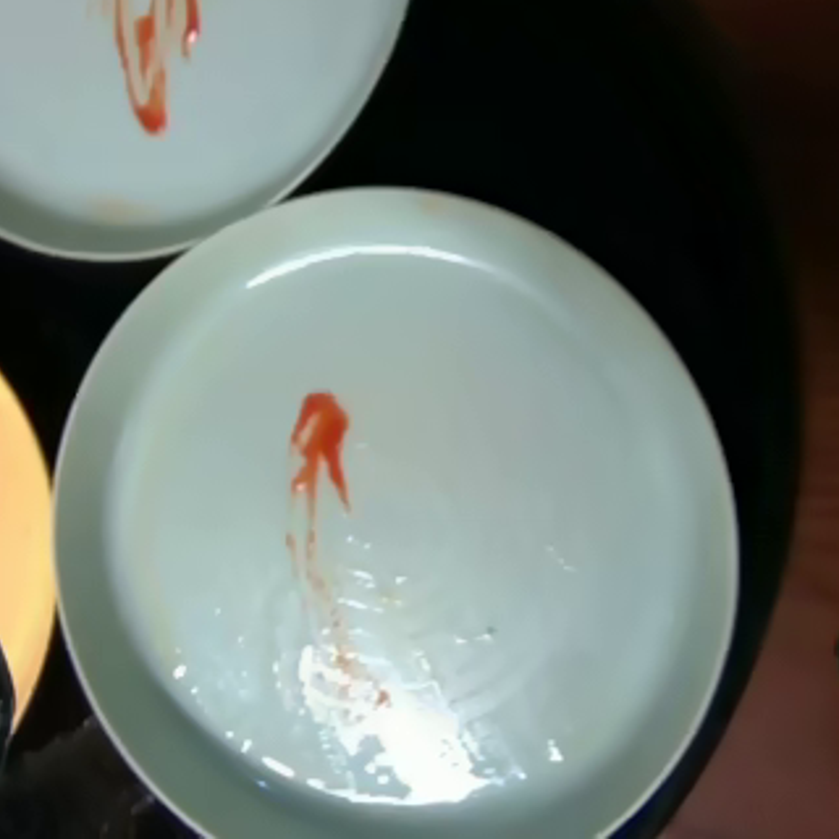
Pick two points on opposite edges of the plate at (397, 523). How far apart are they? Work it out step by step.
Actual span ≈ 18.4 cm
Edges: (58, 512), (732, 512)
Span in the image = 732 - 58 = 674 px
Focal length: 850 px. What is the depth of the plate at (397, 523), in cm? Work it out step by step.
Depth = focal length * actual span / span in the image = 850 * 18.4 / 674 = 23.2 cm
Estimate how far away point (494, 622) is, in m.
0.23
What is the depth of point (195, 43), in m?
0.25
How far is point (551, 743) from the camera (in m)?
0.23
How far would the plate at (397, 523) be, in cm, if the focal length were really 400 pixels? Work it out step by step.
Depth = focal length * actual span / span in the image = 400 * 18.4 / 674 = 10.9 cm
